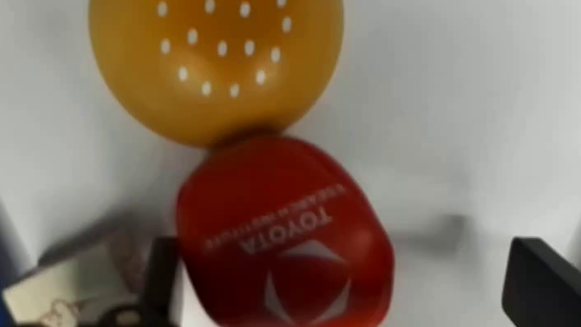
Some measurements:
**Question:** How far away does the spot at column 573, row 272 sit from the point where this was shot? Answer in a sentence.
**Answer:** In this image, the depth of the spot at column 573, row 272 is roughly 0.141m.

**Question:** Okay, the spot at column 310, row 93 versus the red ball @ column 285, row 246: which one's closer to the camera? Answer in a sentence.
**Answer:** Weighing the spot at column 310, row 93 against the red ball @ column 285, row 246 for camera distance, the nearer is the red ball @ column 285, row 246.

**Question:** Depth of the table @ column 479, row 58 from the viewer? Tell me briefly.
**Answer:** The table @ column 479, row 58 sits 0.189m from the camera.

